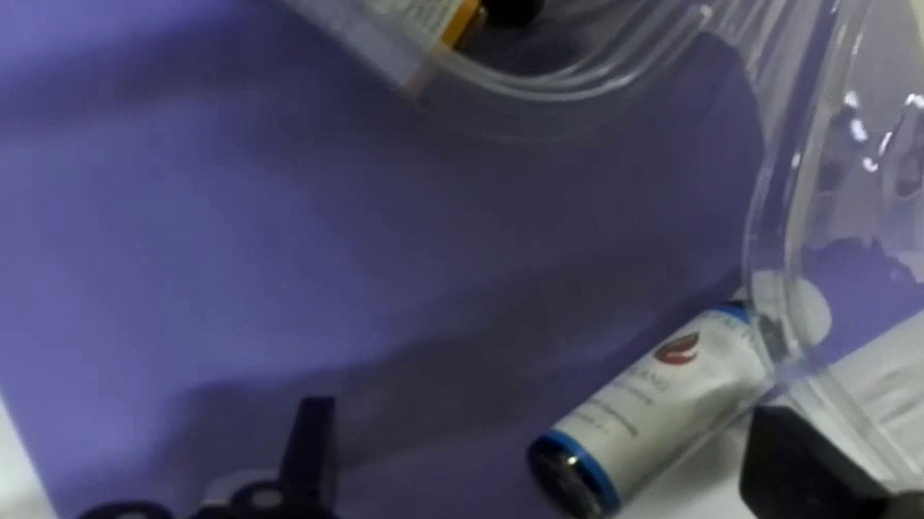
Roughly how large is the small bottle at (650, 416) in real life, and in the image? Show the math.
Actual size ≈ 5.9 cm
Edge pixels: (551, 497), (752, 335)
Apparent size = √((752 - 551)² + (497 - 335)²) = 258 px
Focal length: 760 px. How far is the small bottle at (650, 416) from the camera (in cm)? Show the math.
Distance = focal length × actual size / apparent size = 760 × 5.9 / 258 = 17.4 cm
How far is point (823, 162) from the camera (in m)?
0.21
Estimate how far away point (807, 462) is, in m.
0.14
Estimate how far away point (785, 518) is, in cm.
14.4
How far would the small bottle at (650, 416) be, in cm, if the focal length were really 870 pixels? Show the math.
Distance = focal length × actual size / apparent size = 870 × 5.9 / 258 = 19.9 cm
